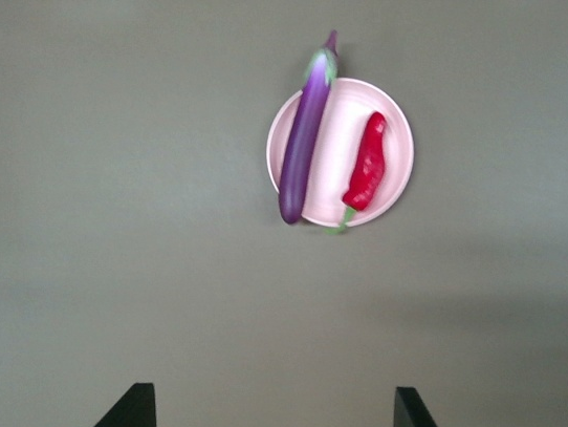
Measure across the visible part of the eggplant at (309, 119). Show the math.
Actual span ≈ 25.1 cm
Endpoints: (284, 219), (331, 32)
Span in pixels = √((331 − 284)² + (219 − 32)²) = 193 px
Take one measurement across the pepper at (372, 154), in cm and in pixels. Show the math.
Actual span ≈ 13.7 cm
Endpoints: (352, 217), (385, 118)
Span in pixels = √((385 − 352)² + (217 − 118)²) = 104 px
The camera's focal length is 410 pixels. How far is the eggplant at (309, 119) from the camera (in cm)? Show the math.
Depth = focal length × actual span ÷ span in pixels = 410 × 25.1 ÷ 193 = 53.3 cm
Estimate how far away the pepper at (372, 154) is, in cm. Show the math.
Depth = focal length × actual span ÷ span in pixels = 410 × 13.7 ÷ 104 = 54.0 cm
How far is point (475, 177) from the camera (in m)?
0.560
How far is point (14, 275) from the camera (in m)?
0.667
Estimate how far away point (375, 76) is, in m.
0.561
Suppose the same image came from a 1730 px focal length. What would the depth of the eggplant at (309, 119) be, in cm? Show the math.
Depth = focal length × actual span ÷ span in pixels = 1730 × 25.1 ÷ 193 = 225.0 cm
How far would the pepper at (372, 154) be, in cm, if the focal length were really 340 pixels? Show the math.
Depth = focal length × actual span ÷ span in pixels = 340 × 13.7 ÷ 104 = 44.8 cm
